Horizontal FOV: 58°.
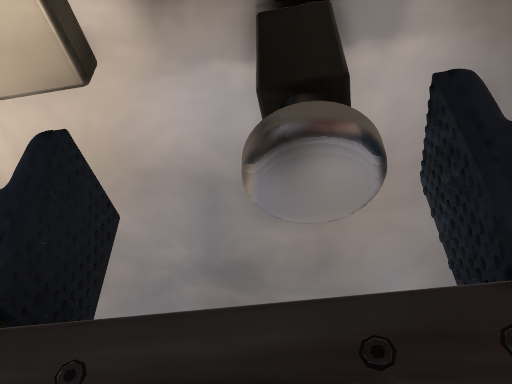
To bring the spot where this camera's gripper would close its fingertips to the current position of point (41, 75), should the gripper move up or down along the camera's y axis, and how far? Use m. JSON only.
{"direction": "up", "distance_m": 0.019}

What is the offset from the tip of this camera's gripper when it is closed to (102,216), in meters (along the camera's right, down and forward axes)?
(-0.045, 0.018, 0.007)

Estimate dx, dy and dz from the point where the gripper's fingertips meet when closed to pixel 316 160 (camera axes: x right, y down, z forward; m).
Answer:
(0.016, 0.002, -0.012)

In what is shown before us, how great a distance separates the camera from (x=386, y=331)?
0.204 feet

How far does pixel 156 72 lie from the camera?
189 mm

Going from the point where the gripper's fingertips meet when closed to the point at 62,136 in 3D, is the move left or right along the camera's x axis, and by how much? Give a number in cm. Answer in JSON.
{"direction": "left", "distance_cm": 5.0}

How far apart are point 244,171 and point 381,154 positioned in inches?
1.42

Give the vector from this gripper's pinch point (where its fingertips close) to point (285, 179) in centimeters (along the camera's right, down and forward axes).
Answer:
(0.9, 0.7, -0.7)

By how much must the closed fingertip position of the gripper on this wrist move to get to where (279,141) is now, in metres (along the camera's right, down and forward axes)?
(0.007, -0.002, -0.017)

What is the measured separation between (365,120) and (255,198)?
1.44 inches

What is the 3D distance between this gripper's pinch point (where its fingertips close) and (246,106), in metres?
0.075

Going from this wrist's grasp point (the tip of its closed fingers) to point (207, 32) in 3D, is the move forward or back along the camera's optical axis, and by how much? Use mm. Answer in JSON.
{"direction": "forward", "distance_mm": 45}

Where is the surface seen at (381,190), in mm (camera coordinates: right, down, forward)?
(66, -1, 241)

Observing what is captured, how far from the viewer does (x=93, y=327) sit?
7.1 centimetres

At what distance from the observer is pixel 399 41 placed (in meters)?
0.179

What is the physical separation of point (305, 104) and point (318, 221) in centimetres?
3.7

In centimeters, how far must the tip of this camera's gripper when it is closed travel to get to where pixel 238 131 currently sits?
8.3

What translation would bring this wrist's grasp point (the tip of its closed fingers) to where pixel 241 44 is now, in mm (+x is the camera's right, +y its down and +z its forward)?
(-5, -47, 49)

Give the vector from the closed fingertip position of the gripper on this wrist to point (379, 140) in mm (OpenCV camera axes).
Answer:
(33, -3, -12)

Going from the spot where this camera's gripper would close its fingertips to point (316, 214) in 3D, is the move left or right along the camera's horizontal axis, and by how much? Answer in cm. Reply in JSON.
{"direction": "right", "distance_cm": 1.8}
